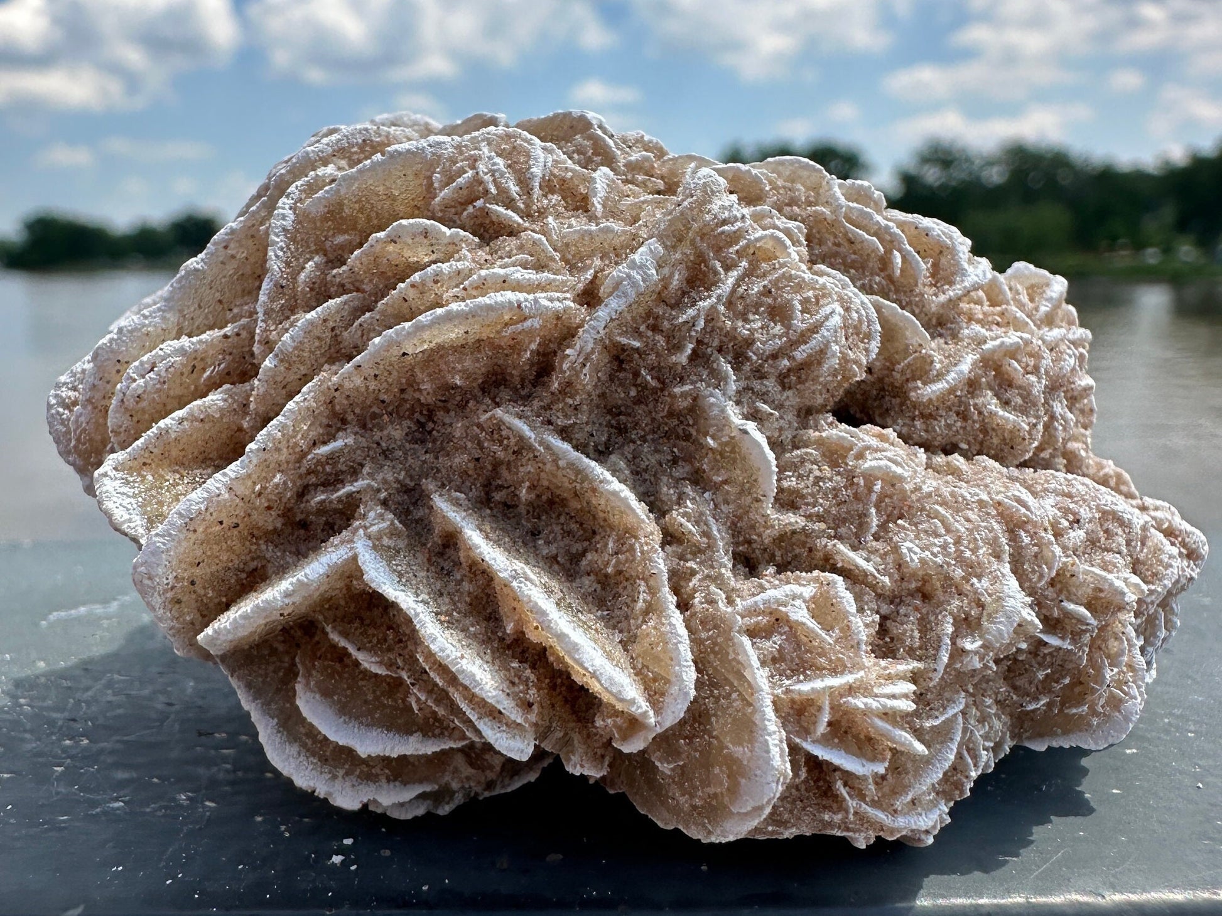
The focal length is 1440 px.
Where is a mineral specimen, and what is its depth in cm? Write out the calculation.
Position in the image: (621, 480)
Endpoints: (56, 386), (1185, 582)
Apparent span = sqrt((1185 - 56)^2 + (582 - 386)^2) = 1146 px
Actual span ≈ 10.0 cm
Depth = focal length * actual span / apparent span = 1440 * 10.0 / 1146 = 12.6 cm
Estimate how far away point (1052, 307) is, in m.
0.154
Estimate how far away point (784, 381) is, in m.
0.130
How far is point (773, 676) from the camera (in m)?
0.116
